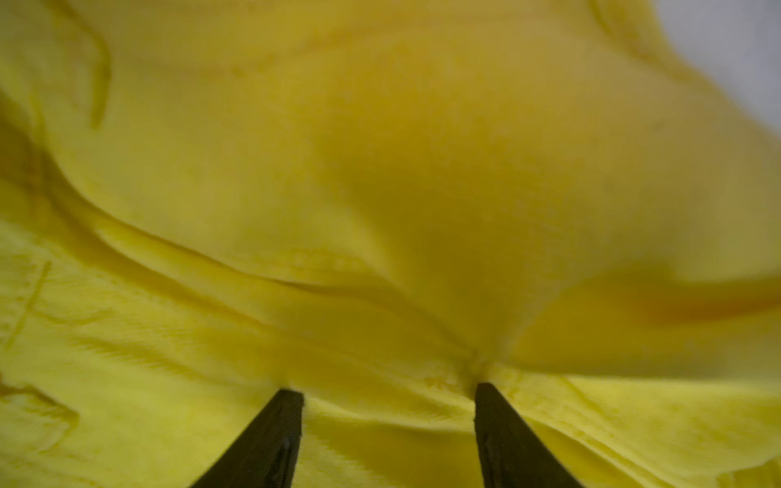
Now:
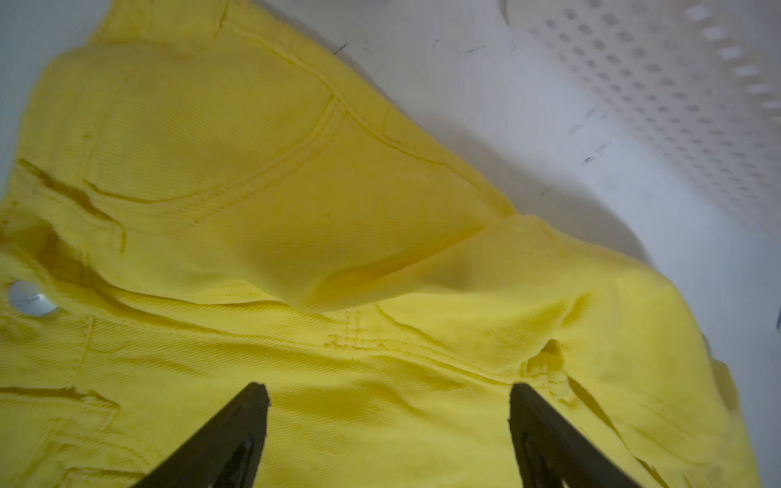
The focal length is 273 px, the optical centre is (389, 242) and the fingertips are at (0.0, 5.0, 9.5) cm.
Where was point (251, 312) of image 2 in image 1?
[330, 307]
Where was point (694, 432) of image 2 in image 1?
out of view
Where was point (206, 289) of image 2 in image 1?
[265, 251]
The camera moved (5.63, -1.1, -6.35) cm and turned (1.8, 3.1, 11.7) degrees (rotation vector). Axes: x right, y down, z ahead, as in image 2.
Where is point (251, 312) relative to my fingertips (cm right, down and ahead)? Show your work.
Match in image 1: (330, 307)
Lens distortion: small
With the camera's turn undone = (330, 307) rotated by (-1.8, -3.1, -11.7) degrees = (330, 329)
Disparity in x = 330 - 251 = 79 px
Pixels from centre = 330 - 389 = -59 px
Depth = (focal length * move right - pixels from centre * move ahead) / disparity = (273 * 5.63 - (-59) * (-6.35)) / 79 = (1536.99 - 374.65) / 79 = 1162.34 / 79 = 14.7 cm
Right of the camera: about -7.5 cm
Down from the camera: about 3.5 cm
Offset = (right, down, depth) - fingertips = (-7.5, 3.5, 14.7) - (0.0, 5.0, 9.5) = (-7.5, -1.5, 5.2) cm
Would the fingertips close on that exact spot? no
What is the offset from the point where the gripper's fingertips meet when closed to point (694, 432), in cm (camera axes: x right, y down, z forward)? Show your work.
Match in image 1: out of view, so can't triangulate
Depth by eye: about 18.7 cm
Right of the camera: about 21.0 cm
Down from the camera: about 12.2 cm
Offset = (right, down, depth) - fingertips = (21.0, 12.2, 18.7) - (0.0, 5.0, 9.5) = (21.0, 7.2, 9.2) cm
Would the fingertips close on that exact spot? no
